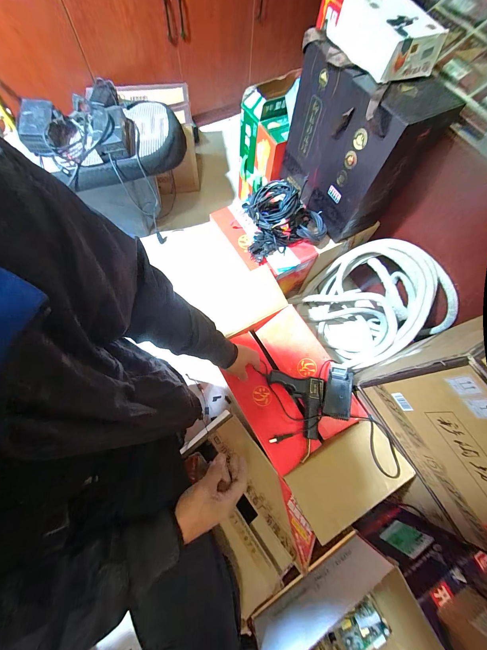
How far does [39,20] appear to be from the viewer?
829 mm

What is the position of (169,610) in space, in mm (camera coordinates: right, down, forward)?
(-118, 452, 368)

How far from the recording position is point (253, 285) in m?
0.763

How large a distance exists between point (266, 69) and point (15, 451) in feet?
5.800

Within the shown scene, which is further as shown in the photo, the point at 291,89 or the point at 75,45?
the point at 75,45

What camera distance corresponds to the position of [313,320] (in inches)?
39.27

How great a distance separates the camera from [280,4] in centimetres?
105.3

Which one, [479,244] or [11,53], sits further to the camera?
[11,53]

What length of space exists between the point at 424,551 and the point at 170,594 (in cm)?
57.0

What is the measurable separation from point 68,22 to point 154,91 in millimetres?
307

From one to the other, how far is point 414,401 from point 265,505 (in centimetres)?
37.1

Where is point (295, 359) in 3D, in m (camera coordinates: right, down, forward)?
(0.156, 0.107, 0.733)

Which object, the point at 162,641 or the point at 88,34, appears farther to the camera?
the point at 88,34

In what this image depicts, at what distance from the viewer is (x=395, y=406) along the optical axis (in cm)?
54.1

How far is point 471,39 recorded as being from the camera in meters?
0.569

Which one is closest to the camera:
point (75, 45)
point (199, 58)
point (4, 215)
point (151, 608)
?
point (4, 215)

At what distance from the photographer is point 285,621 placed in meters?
0.433

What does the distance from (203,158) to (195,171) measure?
340 millimetres

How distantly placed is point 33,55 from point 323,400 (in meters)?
1.572

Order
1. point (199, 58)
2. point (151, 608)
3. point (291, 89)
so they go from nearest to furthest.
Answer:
point (151, 608), point (291, 89), point (199, 58)

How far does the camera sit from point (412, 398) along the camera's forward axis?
1.597ft

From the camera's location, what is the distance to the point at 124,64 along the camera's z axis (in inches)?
41.24

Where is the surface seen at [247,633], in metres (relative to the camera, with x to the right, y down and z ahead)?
(0.007, 0.702, 0.533)
